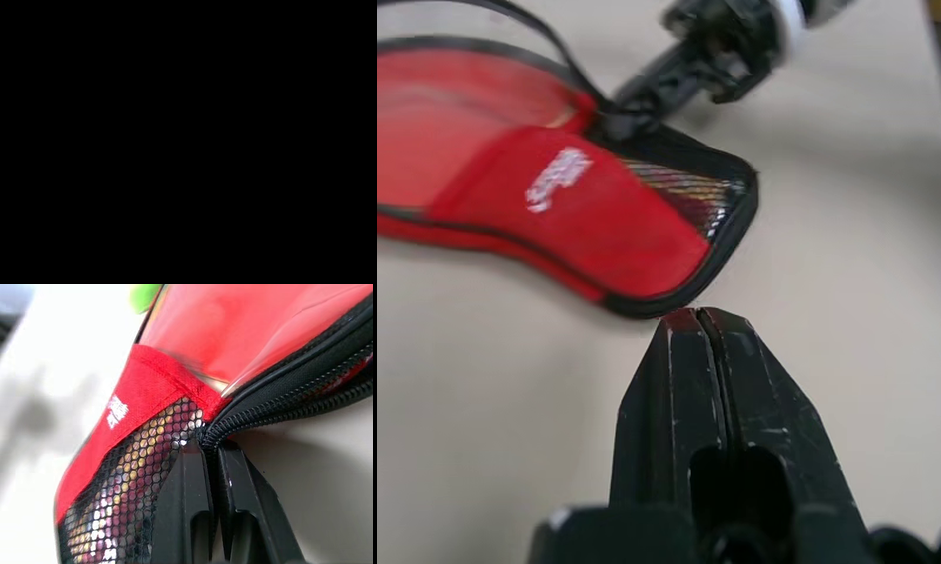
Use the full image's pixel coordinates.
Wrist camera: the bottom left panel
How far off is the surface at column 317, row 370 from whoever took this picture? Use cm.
approximately 6.7 centimeters
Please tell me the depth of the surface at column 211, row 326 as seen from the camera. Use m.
approximately 0.117 meters
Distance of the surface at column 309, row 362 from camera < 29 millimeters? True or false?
false
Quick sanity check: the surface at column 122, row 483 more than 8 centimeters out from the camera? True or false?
true
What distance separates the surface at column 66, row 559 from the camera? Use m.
approximately 0.117 meters
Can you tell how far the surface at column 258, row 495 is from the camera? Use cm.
approximately 6.5 centimeters
